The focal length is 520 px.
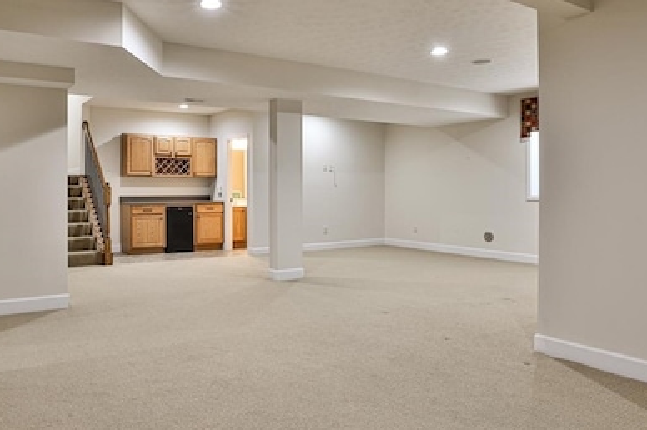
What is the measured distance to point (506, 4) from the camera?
4171mm

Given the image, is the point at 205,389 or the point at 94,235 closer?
the point at 205,389

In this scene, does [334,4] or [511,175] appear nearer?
[334,4]

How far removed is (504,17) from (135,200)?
7032mm

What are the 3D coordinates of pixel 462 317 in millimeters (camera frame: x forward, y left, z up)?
(5002, -1212, -915)

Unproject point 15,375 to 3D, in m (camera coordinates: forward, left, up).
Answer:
(3.06, 1.92, -1.01)

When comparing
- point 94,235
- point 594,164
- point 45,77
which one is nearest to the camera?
point 594,164

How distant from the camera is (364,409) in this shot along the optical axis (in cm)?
289

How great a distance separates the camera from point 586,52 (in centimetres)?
367

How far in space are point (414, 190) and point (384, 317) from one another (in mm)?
5499

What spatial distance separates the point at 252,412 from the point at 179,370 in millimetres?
767

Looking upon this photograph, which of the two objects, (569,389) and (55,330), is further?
(55,330)

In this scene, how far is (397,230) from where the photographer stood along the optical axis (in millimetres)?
10438

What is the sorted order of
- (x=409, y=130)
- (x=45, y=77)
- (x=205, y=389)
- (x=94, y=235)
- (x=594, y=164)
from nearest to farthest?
(x=205, y=389) → (x=594, y=164) → (x=45, y=77) → (x=94, y=235) → (x=409, y=130)

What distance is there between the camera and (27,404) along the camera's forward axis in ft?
8.78

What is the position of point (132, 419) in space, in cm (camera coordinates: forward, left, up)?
(258, 97, -104)

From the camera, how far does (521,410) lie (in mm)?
2982

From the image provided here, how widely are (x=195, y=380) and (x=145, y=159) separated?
6848mm

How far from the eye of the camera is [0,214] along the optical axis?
4.41 meters

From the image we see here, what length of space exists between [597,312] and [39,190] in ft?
15.0

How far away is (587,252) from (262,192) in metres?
5.79

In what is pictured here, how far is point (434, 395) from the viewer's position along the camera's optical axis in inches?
123

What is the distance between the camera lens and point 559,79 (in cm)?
380
